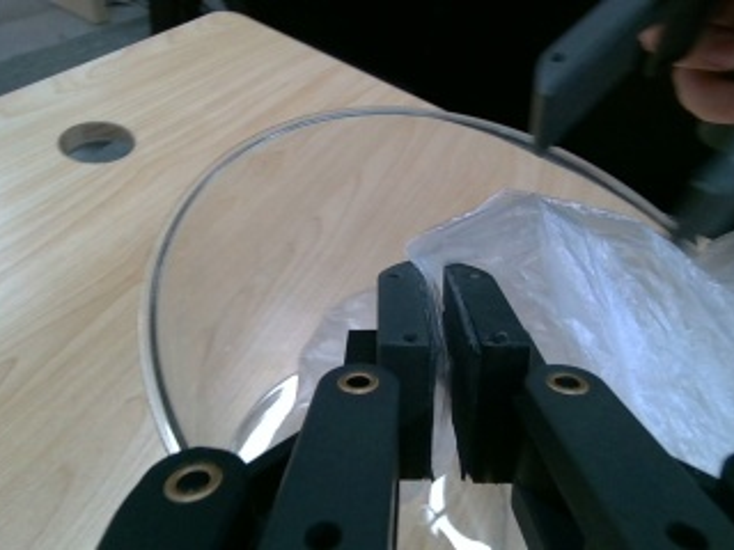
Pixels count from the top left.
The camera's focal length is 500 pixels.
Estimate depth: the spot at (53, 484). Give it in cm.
Around 21.9 centimetres.
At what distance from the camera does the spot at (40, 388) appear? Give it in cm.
Roughly 24.5 centimetres from the viewpoint.
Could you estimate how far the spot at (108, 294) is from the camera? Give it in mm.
It's roughly 286 millimetres from the lens.
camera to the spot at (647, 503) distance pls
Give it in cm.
It's 4.9 centimetres away.
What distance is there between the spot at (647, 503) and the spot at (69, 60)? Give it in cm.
It's about 187.8 centimetres.
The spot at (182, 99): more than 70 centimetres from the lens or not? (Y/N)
N.
